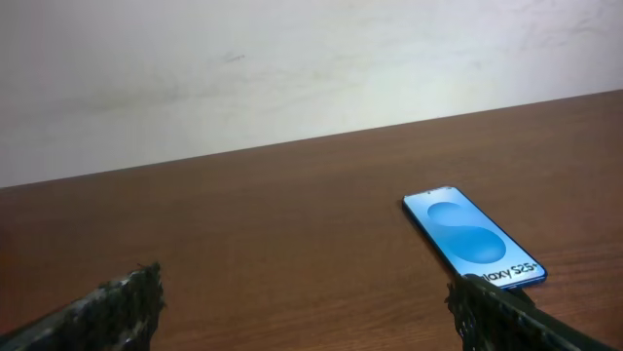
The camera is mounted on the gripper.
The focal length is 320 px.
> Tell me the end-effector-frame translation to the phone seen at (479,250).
right 16.9 centimeters, down 13.4 centimeters and forward 18.1 centimeters
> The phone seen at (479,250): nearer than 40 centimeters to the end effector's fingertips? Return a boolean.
true
